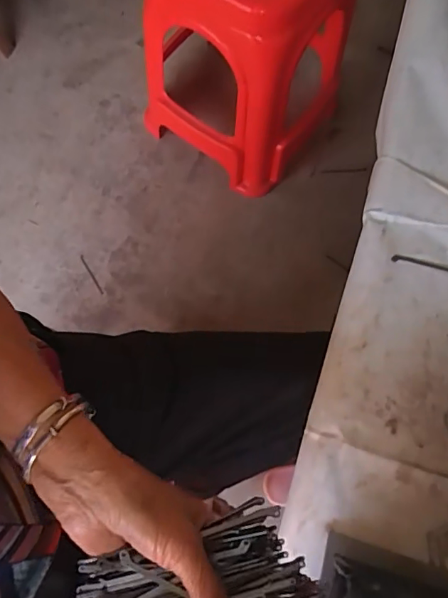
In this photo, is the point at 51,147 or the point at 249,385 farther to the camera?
the point at 51,147

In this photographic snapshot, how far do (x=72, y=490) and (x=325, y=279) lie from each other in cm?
83.1

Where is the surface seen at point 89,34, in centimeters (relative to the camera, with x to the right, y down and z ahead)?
(-38.9, -76.4, 131.9)

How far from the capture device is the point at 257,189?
1.132 metres

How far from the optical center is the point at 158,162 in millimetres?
1171

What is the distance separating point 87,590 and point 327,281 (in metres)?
0.831

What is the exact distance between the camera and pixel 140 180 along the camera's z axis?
116.5 cm

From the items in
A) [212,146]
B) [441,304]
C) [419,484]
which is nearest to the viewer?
[419,484]

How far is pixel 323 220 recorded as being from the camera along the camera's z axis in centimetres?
109.4

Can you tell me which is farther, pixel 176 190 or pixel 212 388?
pixel 176 190

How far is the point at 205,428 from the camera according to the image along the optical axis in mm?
508

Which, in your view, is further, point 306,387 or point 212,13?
point 212,13

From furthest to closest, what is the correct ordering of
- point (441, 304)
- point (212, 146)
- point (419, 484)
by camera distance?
point (212, 146)
point (441, 304)
point (419, 484)

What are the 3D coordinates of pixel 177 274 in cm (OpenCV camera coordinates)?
(-10.8, -5.7, 108.1)

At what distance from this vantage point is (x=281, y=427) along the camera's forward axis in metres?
0.508

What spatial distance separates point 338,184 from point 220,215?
298 mm

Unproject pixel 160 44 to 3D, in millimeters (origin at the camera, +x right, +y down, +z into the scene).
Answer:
(-131, -522, 941)

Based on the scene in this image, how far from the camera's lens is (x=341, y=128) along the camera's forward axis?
3.810 feet

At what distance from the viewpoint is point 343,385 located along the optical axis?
0.444 meters

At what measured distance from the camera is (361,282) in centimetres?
46.5

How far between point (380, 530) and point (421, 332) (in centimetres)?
17.9

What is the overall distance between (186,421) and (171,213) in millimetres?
712

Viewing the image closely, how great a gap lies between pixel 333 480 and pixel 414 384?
11.6 cm
